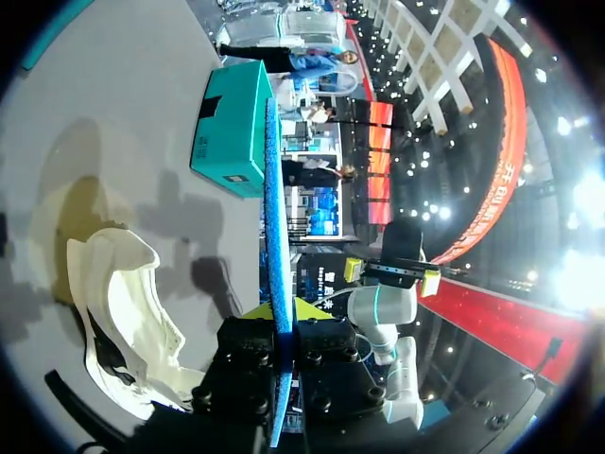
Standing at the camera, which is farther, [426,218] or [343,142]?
[343,142]

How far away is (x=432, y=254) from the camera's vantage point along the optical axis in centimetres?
396.8

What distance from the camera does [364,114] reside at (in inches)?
207.07

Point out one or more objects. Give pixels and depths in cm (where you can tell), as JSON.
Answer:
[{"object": "insole", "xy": [274, 236], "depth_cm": 7.2}, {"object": "sneaker", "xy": [123, 312]}]

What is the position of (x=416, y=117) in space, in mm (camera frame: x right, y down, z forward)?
(3280, -2963, 4135)

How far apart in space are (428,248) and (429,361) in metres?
2.911

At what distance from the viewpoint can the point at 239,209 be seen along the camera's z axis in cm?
69.3

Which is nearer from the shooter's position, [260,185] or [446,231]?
[260,185]

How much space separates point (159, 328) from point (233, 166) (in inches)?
12.95

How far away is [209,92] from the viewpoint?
37.6 cm

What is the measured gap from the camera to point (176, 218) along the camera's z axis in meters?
0.339

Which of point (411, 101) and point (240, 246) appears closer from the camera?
point (240, 246)

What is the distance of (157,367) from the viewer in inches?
5.95

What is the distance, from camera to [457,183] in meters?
3.330

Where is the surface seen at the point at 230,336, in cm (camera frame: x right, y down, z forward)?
(-2.6, 4.3, 6.6)

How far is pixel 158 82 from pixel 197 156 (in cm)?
18.9

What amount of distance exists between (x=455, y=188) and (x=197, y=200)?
490.5 centimetres

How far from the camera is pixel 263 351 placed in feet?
0.199
